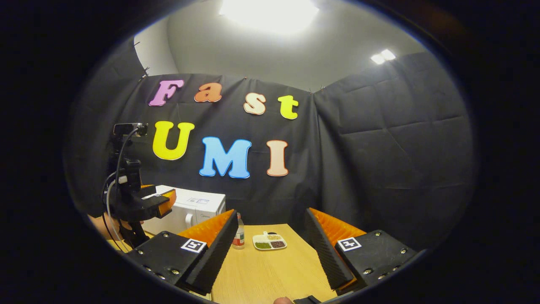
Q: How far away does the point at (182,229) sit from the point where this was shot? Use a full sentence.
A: The point at (182,229) sits 14.9 inches from the camera.
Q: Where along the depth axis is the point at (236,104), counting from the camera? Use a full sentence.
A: The camera is separated from the point at (236,104) by 40.1 inches.
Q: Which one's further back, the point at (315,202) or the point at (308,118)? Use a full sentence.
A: For the point at (315,202) versus the point at (308,118), the deeper object is the point at (308,118).
